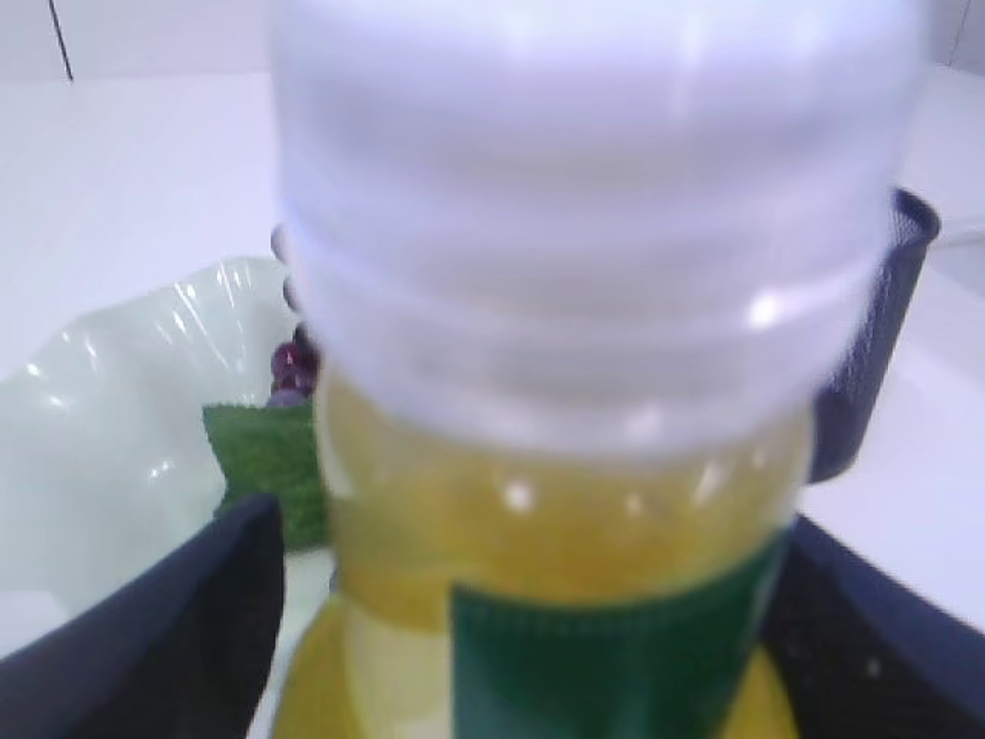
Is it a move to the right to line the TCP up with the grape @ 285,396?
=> no
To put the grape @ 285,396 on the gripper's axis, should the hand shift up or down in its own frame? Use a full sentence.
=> For pointing at the grape @ 285,396, the required vertical shift in gripper coordinates is down.
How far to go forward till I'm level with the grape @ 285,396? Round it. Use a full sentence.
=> Along where the gripper points, the separation between its tips and the grape @ 285,396 is 14 cm.
